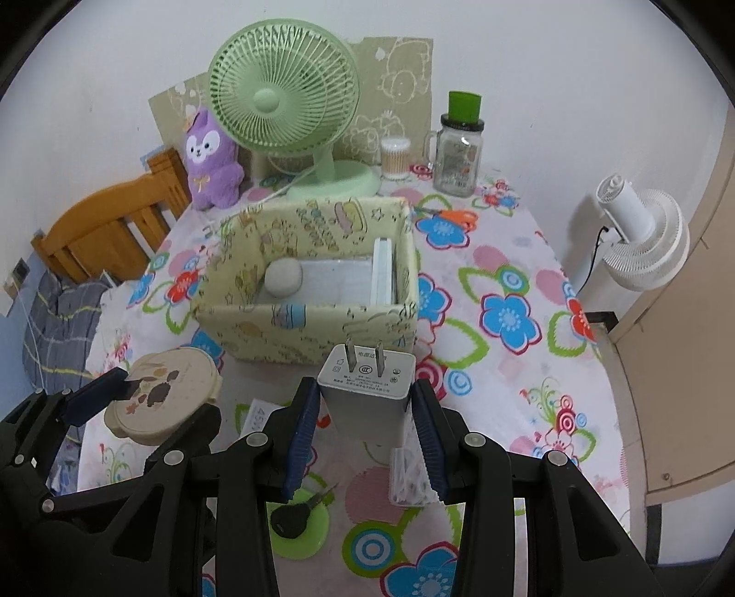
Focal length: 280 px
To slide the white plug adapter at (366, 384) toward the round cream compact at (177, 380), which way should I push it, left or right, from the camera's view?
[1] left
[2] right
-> [1] left
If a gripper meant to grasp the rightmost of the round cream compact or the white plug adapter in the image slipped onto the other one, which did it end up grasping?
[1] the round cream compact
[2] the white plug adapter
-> [1] the round cream compact
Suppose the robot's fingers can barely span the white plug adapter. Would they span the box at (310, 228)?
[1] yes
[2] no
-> [2] no
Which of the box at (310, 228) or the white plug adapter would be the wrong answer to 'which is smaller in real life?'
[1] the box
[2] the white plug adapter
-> [1] the box
